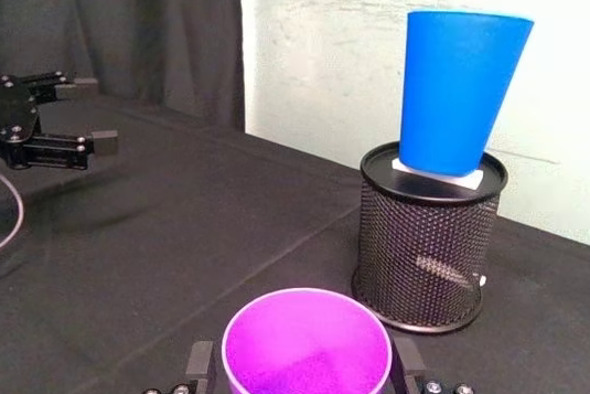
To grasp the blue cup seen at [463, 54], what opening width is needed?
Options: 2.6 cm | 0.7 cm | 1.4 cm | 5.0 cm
5.0 cm
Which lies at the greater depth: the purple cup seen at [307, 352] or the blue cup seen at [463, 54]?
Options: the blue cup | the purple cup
the blue cup
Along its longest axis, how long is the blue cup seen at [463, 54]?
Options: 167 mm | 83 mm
83 mm
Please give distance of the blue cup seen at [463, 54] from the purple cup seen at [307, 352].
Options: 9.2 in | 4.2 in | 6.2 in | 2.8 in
6.2 in
